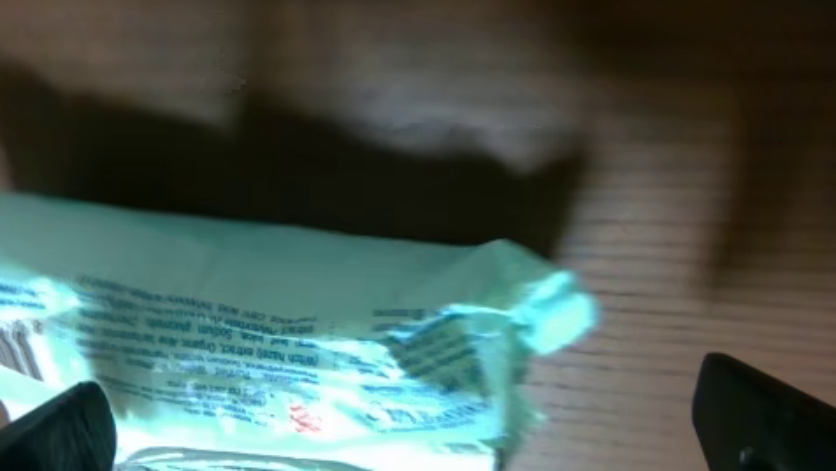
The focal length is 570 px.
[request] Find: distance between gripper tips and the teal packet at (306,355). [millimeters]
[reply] 18 millimeters
